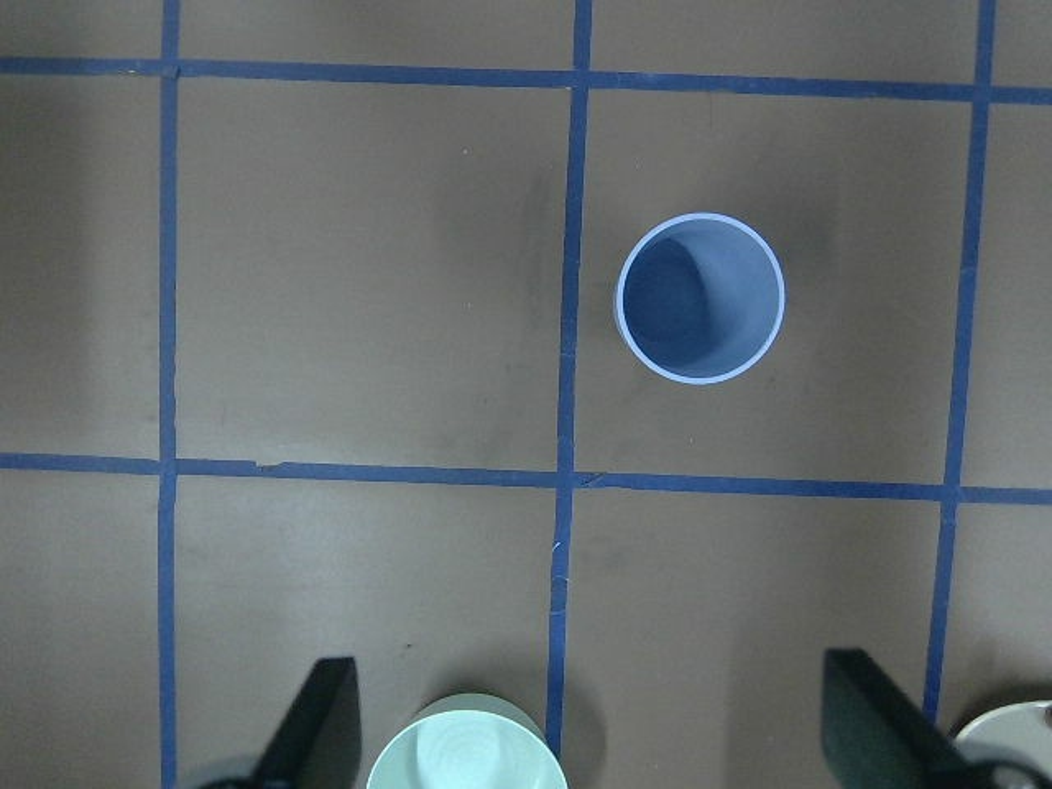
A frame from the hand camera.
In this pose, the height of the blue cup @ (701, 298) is 0.10 metres.
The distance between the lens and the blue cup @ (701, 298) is 0.45 metres.
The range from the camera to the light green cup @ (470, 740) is 0.48 metres.
